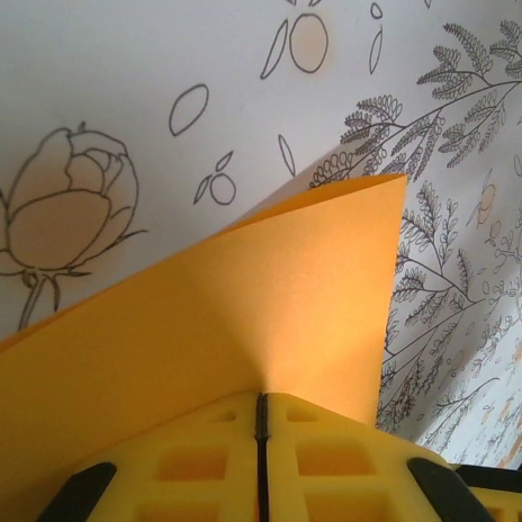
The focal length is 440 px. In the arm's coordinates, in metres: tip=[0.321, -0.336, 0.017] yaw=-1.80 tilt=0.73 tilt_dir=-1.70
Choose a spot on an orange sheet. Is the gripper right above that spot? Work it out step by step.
Orange sheet: at (275, 305)
Where the gripper would land: (256, 410)
Gap right in the picture ≈ 0.003 m
Gap up in the picture ≈ 0.025 m
Picture right, in the arm's axes = (cos(yaw), sin(yaw)) = (cos(-1.80), sin(-1.80)) = (-0.227, -0.974)
Picture up, in the arm's axes = (-sin(yaw), cos(yaw)) = (0.974, -0.227)
Move = gap right · picture right + gap up · picture up = 0.003 · (-0.227, -0.974) + 0.025 · (0.974, -0.227) = (0.024, -0.009) m
Target = tip + move = (0.321, -0.336) + (0.024, -0.009) = (0.345, -0.345) m
Length of the move = √(0.024² + (-0.009)²) = 0.026 m
Lined up (within 0.02 m)? 0.026 ≥ 0.02, so no
